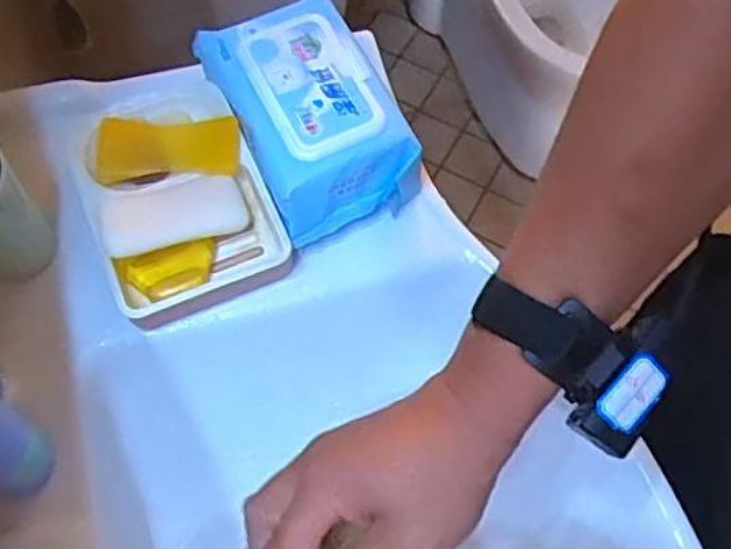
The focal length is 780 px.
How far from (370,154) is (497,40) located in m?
1.100

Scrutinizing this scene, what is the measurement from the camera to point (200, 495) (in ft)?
2.032

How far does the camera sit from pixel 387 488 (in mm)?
356

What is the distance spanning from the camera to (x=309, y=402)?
636 mm

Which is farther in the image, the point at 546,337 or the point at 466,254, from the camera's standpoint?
the point at 466,254

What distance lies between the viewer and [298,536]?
0.364 metres

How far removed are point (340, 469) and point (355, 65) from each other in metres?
0.325

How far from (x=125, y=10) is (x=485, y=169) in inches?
31.29

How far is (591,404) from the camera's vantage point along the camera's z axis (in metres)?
0.380

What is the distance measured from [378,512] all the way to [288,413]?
0.920 feet

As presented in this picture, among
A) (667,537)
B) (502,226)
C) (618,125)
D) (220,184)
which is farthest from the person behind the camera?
(502,226)

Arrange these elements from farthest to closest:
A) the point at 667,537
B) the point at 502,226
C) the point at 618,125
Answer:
the point at 502,226 → the point at 667,537 → the point at 618,125

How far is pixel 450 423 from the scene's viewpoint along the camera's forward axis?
1.191 feet

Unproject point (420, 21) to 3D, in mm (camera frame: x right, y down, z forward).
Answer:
(130, -600, 1849)

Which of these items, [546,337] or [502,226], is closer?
[546,337]

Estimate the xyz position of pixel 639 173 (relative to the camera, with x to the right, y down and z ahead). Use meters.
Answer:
(0.117, -0.043, 0.334)

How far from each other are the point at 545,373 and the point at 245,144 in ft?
1.047

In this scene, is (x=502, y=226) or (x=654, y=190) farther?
(x=502, y=226)

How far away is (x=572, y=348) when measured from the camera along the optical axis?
349 mm

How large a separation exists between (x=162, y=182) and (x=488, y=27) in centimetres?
112.2

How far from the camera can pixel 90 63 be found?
1.282 metres

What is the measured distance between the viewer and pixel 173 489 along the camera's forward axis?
60.9 centimetres

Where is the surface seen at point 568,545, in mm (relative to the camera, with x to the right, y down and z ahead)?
(148, 198, 570)
